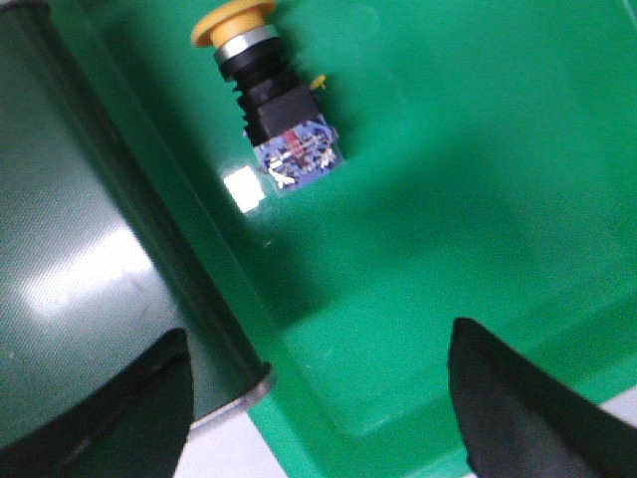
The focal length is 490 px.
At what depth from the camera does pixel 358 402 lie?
0.252 metres

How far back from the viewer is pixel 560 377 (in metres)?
0.230

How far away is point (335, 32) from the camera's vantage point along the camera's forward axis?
0.231m

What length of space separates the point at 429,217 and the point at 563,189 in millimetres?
65

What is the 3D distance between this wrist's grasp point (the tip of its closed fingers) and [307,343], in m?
0.134

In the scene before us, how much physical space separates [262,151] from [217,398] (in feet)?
0.322

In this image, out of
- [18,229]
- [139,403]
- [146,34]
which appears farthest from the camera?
[146,34]

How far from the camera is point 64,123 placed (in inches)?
6.73

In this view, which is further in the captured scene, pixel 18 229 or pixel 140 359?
pixel 18 229

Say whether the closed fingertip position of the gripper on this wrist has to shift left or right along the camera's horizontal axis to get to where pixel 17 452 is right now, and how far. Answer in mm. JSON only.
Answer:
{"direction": "left", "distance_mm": 44}

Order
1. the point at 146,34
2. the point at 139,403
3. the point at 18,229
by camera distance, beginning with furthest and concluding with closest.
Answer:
the point at 146,34 > the point at 18,229 > the point at 139,403

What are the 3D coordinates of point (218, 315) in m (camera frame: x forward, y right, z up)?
(0.186, -0.037, -0.033)

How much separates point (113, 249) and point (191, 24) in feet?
0.387

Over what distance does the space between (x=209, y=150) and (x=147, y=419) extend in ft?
0.544

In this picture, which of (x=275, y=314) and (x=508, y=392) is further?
(x=275, y=314)

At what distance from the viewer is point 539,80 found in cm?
23.2

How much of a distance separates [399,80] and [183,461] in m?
0.222

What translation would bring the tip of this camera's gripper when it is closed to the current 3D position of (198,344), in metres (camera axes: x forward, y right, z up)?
(0.063, -0.046, -0.011)

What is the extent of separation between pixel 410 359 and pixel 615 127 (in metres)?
0.148

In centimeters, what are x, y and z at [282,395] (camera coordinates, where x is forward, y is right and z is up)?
(23.4, -1.6, -8.0)

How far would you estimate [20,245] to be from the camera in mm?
174

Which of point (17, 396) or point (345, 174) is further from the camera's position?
point (345, 174)

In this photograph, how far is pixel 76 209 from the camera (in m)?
0.173

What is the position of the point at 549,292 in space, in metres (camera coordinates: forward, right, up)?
(0.244, 0.116, -0.032)

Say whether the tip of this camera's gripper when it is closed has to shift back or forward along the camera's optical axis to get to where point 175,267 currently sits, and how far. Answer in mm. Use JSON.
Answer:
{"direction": "forward", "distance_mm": 64}

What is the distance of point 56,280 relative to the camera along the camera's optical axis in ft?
0.577

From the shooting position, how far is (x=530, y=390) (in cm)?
8.2
